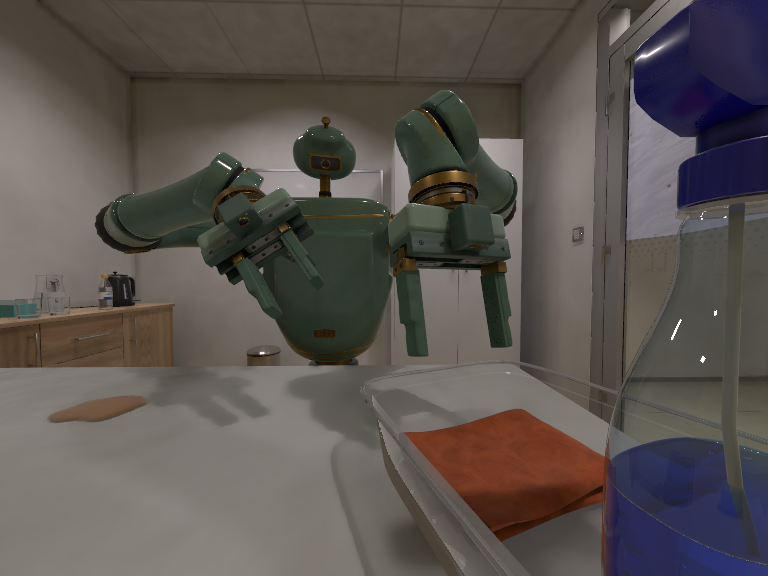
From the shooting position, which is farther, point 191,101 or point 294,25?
point 191,101

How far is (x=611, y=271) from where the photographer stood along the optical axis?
4.815ft

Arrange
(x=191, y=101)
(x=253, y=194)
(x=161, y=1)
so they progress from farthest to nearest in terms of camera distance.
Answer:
(x=191, y=101)
(x=161, y=1)
(x=253, y=194)

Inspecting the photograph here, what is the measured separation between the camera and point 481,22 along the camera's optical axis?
181.3cm

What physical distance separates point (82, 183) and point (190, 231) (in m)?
2.23

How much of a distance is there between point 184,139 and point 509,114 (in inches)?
108.92

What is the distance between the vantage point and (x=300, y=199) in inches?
29.57

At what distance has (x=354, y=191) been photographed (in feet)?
7.74

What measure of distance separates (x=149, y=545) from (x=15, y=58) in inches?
110.63

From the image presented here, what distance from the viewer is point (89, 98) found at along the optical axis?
1.97 m

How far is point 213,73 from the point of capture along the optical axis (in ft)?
7.42

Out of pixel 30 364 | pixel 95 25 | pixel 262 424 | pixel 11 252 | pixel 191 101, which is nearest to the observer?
pixel 262 424

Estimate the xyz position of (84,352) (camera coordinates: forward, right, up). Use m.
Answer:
(1.513, -1.636, -0.352)

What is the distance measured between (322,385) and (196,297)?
2475 millimetres

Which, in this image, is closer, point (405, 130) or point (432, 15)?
point (405, 130)

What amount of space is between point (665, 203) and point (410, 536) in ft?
5.58

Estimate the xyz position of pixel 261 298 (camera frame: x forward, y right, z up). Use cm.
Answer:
(25.9, -11.5, -1.0)

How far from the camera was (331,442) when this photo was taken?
10.39 inches

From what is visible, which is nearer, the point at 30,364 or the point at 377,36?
the point at 30,364

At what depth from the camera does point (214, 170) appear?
13.15 inches

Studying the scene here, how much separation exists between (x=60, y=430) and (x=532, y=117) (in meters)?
2.87

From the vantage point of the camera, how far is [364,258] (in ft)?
2.51

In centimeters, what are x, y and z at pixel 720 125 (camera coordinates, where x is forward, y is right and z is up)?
(10.6, 12.9, 6.2)
